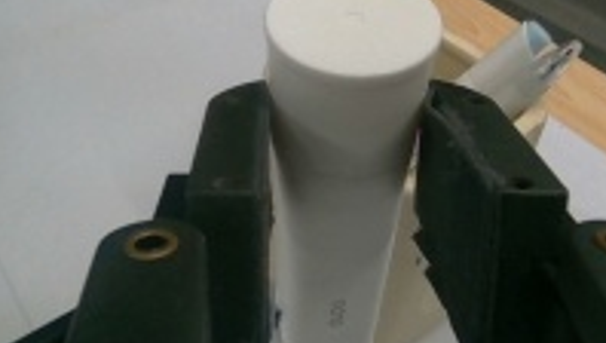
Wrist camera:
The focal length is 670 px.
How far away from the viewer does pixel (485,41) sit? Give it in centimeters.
48.2 cm
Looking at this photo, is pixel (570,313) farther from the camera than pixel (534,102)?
No
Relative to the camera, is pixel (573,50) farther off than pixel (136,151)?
No
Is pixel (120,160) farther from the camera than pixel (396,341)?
Yes
